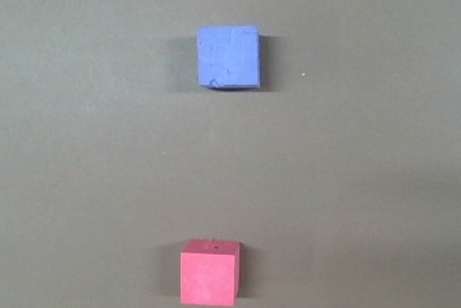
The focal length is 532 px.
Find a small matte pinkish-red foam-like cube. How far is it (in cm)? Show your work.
Position in the image: (211, 271)
Endpoints: (210, 240), (210, 305)
Apparent size = 305 − 240 = 65 px
Real size ≈ 7.5 cm
Distance from the camera = focal length × real size ÷ apparent size = 532 × 7.5 ÷ 65 = 61.4 cm
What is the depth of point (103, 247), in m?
0.64
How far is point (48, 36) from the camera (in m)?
0.60
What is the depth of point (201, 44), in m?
0.54
